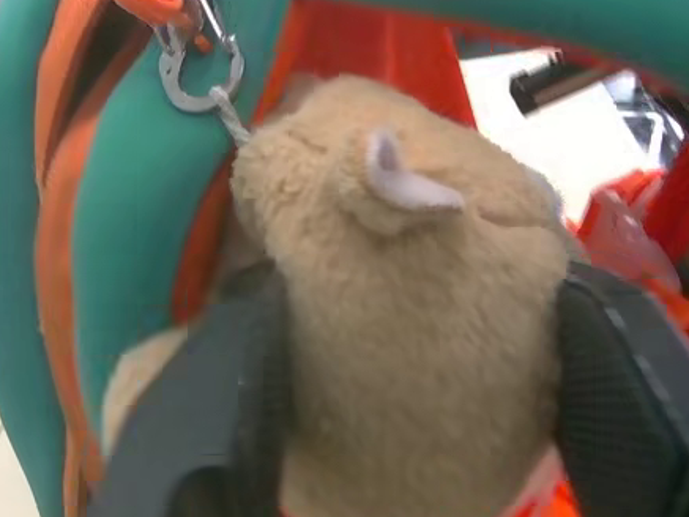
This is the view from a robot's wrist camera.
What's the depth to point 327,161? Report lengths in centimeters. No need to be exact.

Looks like 9 centimetres.

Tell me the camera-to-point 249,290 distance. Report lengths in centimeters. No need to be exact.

Somewhere near 8 centimetres.

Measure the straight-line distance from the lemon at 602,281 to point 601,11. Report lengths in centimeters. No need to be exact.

I can't tell, because I don't see any lemon.

